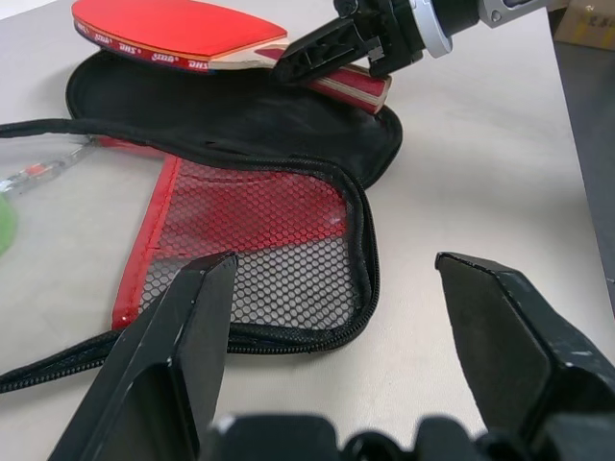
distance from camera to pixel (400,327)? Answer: Approximately 177 mm
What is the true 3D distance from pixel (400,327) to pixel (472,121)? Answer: Approximately 207 mm
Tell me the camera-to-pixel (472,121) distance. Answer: Approximately 306 mm
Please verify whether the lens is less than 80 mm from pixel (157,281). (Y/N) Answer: N
